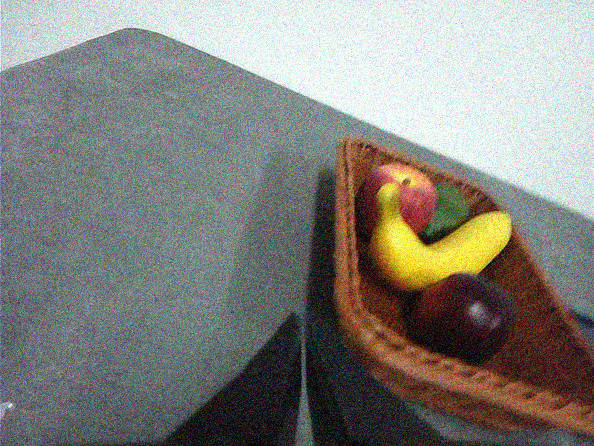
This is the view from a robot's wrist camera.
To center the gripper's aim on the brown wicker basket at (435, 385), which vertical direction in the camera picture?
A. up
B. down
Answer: B. down
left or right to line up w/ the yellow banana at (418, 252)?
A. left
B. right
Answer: B. right
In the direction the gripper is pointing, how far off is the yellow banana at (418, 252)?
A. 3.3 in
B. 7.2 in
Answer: B. 7.2 in
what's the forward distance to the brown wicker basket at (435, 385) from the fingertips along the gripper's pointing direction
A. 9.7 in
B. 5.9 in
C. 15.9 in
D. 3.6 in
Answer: D. 3.6 in
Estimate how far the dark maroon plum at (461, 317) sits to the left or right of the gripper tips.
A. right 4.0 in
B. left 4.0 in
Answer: A. right 4.0 in
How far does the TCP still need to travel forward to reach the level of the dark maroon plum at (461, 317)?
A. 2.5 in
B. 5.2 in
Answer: B. 5.2 in
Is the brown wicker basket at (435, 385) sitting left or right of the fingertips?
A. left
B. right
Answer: B. right
